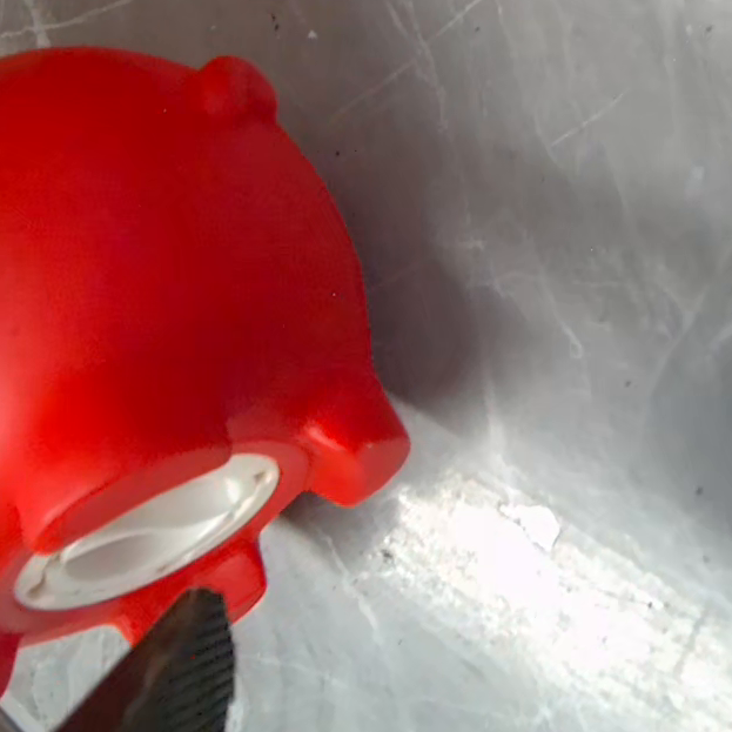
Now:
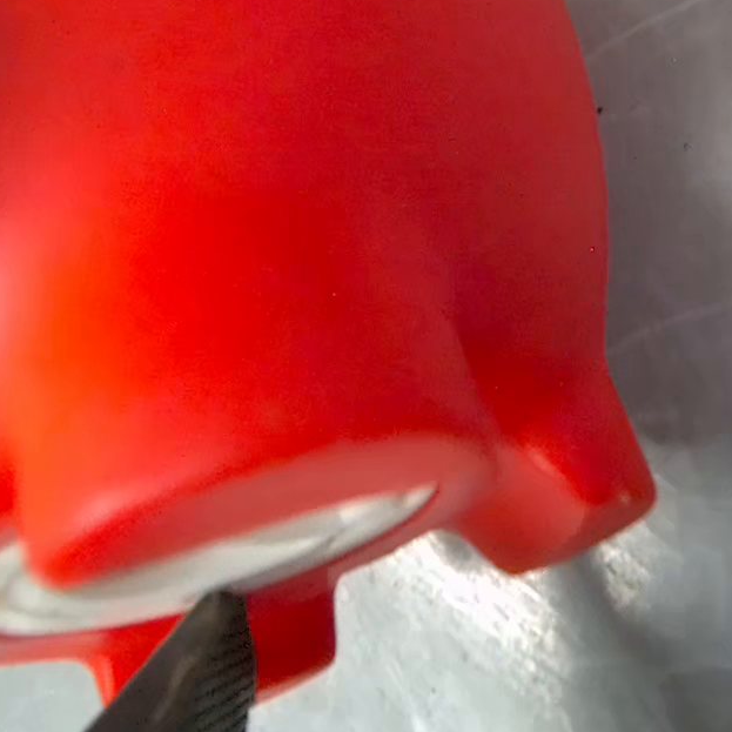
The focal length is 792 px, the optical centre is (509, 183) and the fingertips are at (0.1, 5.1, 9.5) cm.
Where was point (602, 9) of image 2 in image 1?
[337, 86]
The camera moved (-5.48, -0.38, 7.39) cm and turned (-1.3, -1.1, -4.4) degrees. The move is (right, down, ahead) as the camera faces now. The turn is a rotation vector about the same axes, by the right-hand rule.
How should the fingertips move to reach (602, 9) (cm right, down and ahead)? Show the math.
Same point in image 1: (337, 86)
Lens distortion: small
Corrected for the turn = (337, 86) rotated by (1.3, 1.1, 4.4) degrees = (361, 56)
Parallax in x = 361 − 602 = -241 px
Pixels from centre = 361 − 509 = -148 px
Depth = (focal length × move right − pixels from centre × move ahead) / parallax = (792 × (-5.48) − (-148) × 7.39) / (-241) = (-4340.16 − (-1093.72)) / (-241) = -3246.44 / (-241) = 13.5 cm
Right of the camera ≈ 1.6 cm
Down from the camera ≈ -2.8 cm
From the fingertips = (right, down, depth) − fingertips = (1.6, -2.8, 13.5) − (0.1, 5.1, 9.5) = (1.5, -7.9, 4.0) cm
Between the fingers? no
